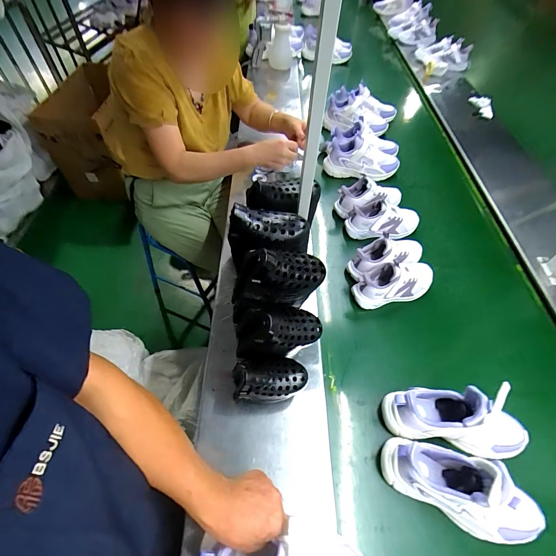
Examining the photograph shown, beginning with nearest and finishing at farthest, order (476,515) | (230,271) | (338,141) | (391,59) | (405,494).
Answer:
(476,515), (405,494), (230,271), (338,141), (391,59)

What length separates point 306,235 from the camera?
572 mm

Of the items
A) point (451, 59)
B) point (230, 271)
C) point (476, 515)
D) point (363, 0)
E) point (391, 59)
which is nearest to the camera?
point (476, 515)

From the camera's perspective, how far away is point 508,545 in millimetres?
497

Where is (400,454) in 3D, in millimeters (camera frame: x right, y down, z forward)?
(194, 279, 495)

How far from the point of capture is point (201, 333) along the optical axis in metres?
1.48

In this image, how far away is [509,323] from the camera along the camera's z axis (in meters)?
0.73

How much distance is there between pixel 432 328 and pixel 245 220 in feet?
1.69

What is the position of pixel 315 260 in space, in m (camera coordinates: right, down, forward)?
(0.065, -0.030, 0.549)

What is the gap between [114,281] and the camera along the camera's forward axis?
1634 mm

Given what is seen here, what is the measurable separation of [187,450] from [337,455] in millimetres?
325

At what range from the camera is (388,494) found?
21.12 inches

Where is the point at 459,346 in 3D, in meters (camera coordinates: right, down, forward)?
(0.415, 0.158, 0.715)

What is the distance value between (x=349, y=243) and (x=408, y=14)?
139.4 cm

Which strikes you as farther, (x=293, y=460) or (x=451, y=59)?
(x=451, y=59)

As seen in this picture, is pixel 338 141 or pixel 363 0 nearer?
pixel 338 141

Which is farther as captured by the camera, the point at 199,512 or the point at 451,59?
the point at 451,59

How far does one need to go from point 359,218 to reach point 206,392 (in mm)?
571

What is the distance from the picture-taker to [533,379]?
667 mm

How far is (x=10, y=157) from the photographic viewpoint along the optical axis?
1.53 metres

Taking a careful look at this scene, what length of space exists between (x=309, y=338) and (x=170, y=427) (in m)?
0.26

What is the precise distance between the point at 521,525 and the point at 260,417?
43.2cm

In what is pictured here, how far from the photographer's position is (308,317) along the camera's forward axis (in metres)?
0.54
